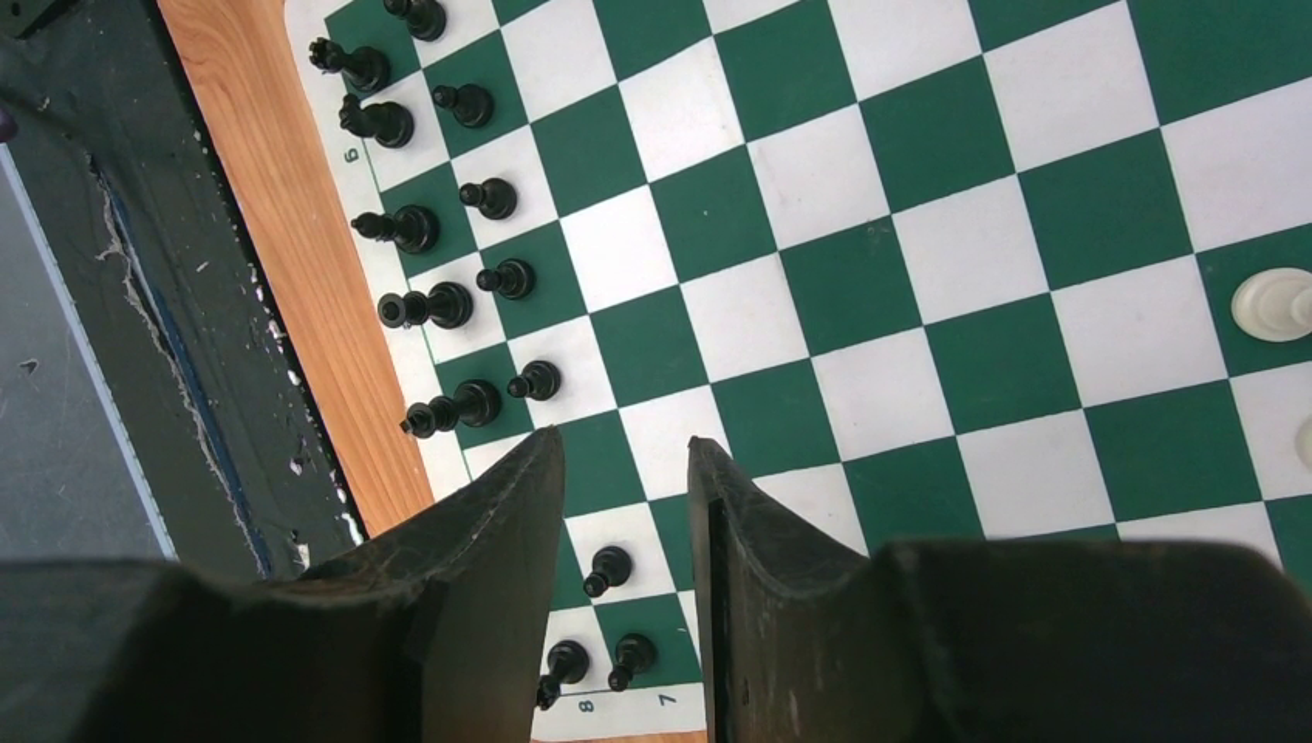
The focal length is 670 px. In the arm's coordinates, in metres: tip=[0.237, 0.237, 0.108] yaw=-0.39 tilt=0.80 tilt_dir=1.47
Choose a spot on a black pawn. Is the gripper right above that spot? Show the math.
Black pawn: pixel (635, 650)
Where the gripper would land: (710, 388)
Error right in the image ~ -0.030 m
Error up in the image ~ -0.104 m
Image right, in the arm's axes = (cos(yaw), sin(yaw)) = (cos(-0.39), sin(-0.39)) = (0.925, -0.380)
Image up, in the arm's axes = (-sin(yaw), cos(yaw)) = (0.380, 0.925)
Move = error right * image right + error up * image up = -0.030 * (0.925, -0.380) + (-0.104) * (0.380, 0.925) = (-0.067, -0.085) m
New position = tip + move = (0.237, 0.237) + (-0.067, -0.085) = (0.170, 0.152) m
Length of the move = sqrt((-0.067)**2 + (-0.085)**2) = 0.108 m
Lined up (within 0.02 m)? 0.108 >= 0.02, so no
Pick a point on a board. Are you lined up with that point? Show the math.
Board: pixel (895, 225)
Where the gripper would land: (710, 388)
Error right in the image ~ 0.061 m
Error up in the image ~ 0.055 m
Image right, in the arm's axes = (cos(yaw), sin(yaw)) = (cos(-0.39), sin(-0.39)) = (0.925, -0.380)
Image up, in the arm's axes = (-sin(yaw), cos(yaw)) = (0.380, 0.925)
Move = error right * image right + error up * image up = 0.061 * (0.925, -0.380) + 0.055 * (0.380, 0.925) = (0.077, 0.028) m
New position = tip + move = (0.237, 0.237) + (0.077, 0.028) = (0.314, 0.265) m
Length of the move = sqrt(0.077**2 + 0.028**2) = 0.082 m
Lined up (within 0.02 m)? 0.082 >= 0.02, so no
